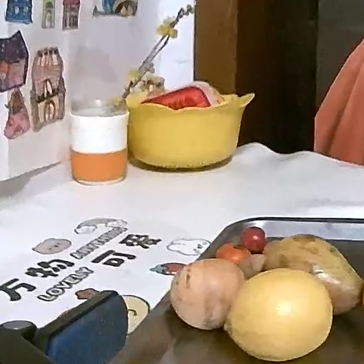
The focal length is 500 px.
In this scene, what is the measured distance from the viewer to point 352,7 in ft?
3.138

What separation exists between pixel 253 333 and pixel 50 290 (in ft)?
0.612

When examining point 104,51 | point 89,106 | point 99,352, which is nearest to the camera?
point 99,352

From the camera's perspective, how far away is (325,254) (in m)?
0.327

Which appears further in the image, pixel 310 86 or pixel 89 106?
pixel 310 86

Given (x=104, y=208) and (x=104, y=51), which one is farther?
(x=104, y=51)

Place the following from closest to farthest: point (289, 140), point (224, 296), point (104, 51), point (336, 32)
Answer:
point (224, 296)
point (104, 51)
point (336, 32)
point (289, 140)

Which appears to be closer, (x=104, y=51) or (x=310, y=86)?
(x=104, y=51)

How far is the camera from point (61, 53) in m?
0.667

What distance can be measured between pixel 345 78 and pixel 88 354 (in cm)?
98.7

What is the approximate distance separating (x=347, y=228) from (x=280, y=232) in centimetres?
6.6

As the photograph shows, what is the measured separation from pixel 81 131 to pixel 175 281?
15.41 inches

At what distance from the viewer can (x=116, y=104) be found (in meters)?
0.681

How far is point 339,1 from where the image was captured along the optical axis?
963mm

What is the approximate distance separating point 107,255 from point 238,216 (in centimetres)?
16.6

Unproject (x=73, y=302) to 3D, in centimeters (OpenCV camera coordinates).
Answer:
(-8.4, 8.9, 37.3)

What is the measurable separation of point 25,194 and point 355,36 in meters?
0.716

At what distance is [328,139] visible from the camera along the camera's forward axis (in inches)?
41.19

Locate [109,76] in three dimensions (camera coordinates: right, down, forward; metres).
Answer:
(-0.116, -0.162, 0.784)

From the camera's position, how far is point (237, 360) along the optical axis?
0.958ft

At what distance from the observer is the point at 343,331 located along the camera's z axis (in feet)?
1.016

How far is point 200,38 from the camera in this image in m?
0.878

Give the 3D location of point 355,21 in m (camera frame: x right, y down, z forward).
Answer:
(0.344, -0.329, 0.961)
